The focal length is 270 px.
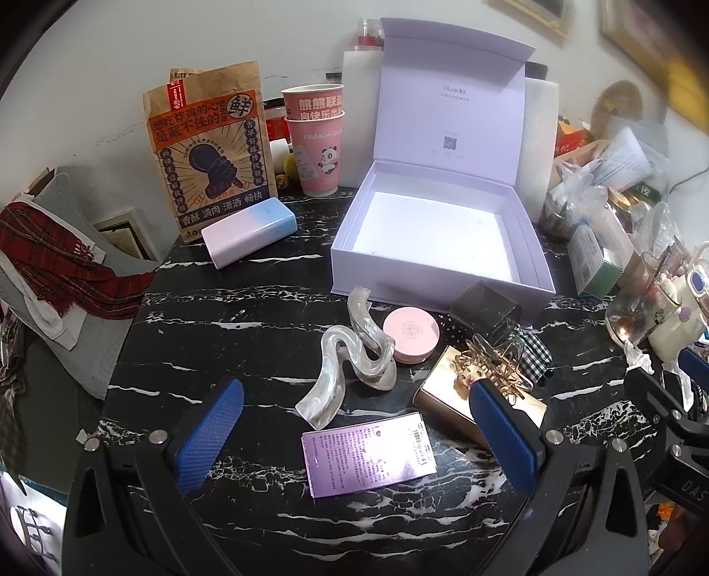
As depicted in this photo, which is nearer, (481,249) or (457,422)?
(457,422)

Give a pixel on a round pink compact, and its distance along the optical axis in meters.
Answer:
(410, 329), 0.231 meters

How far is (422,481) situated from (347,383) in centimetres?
10.4

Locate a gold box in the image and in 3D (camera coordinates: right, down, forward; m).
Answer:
(448, 390), at (0.068, 0.065, 0.179)

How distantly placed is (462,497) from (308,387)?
0.159m

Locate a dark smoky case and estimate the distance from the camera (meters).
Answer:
(485, 305), 0.196 meters

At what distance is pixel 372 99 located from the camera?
13.07 inches

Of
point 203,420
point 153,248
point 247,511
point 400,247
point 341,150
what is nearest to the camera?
point 203,420

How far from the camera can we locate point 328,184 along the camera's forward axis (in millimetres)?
399

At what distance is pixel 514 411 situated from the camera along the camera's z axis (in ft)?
0.258

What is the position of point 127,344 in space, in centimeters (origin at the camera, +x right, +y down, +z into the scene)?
(-27.1, 5.4, 24.0)

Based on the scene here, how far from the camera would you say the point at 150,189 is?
0.619 meters

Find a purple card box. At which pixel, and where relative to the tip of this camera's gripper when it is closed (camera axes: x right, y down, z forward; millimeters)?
(368, 451), offset (11, 73, 41)

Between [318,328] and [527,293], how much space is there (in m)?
0.204

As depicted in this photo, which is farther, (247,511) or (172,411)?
(172,411)

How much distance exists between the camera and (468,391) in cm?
17.7

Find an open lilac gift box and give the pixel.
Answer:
(349, 247)

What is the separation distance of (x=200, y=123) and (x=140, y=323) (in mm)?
256

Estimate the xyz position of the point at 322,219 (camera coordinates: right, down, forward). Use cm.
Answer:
(-4.4, -11.5, 37.5)

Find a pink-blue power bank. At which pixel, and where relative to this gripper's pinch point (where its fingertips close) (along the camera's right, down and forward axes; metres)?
(248, 236), offset (-0.127, -0.111, 0.176)

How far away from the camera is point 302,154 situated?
13.83 inches

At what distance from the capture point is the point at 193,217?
32.2 centimetres

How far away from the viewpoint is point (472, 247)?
32.9 cm
